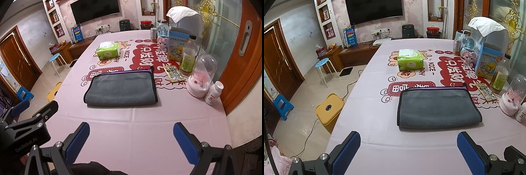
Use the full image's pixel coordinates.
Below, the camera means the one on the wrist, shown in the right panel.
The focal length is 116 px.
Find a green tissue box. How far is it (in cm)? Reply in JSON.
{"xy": [410, 59], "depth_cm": 56.2}
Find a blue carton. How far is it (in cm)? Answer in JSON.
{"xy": [489, 61], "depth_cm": 45.1}
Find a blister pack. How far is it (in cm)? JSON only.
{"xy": [485, 90], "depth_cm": 45.3}
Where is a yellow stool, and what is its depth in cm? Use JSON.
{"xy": [328, 110], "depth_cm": 85.3}
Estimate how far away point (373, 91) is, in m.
0.515
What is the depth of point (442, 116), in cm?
37.8
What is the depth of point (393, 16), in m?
1.725
